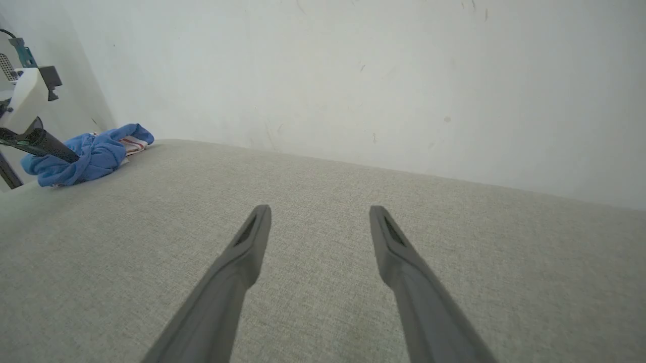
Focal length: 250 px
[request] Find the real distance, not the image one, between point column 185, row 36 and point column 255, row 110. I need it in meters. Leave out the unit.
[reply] 0.24
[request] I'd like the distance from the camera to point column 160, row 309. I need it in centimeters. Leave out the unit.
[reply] 16
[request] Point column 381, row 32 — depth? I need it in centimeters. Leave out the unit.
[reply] 40
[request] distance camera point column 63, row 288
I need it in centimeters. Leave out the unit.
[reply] 18
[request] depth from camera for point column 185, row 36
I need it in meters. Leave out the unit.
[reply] 0.58
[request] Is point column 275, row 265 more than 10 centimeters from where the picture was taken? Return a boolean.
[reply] true
